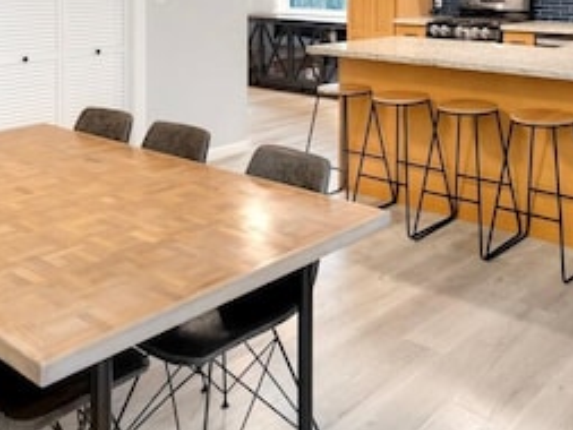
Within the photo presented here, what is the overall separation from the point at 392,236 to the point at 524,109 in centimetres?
98

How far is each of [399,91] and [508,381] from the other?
226cm

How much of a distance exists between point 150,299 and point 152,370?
1455 mm

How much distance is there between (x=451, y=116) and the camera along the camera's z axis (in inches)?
179

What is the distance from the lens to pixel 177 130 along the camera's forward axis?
3.05m

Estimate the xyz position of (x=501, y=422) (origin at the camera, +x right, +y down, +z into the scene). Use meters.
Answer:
(0.69, 0.65, 2.58)

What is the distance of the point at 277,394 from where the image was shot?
9.32 ft

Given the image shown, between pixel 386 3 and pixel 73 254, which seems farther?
pixel 386 3

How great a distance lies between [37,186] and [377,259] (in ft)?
6.36

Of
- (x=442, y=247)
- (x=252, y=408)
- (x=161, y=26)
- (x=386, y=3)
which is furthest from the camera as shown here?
(x=386, y=3)

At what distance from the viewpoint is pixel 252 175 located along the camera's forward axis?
105 inches

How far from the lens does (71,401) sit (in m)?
1.88

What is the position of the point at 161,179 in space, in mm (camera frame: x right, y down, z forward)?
(-378, -115, 2601)

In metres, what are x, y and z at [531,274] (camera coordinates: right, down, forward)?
(1.16, 0.28, 3.76)

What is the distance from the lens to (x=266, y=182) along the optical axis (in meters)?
2.52

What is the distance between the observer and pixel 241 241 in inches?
78.1

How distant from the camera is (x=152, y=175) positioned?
8.73 feet

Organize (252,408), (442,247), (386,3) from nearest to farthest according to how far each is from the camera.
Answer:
(252,408) < (442,247) < (386,3)

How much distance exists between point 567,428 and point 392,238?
1950 mm

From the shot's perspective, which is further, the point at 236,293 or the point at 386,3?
the point at 386,3

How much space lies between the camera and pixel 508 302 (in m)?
3.47

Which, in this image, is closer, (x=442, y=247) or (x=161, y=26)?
(x=442, y=247)

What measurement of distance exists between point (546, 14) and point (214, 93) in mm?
3400
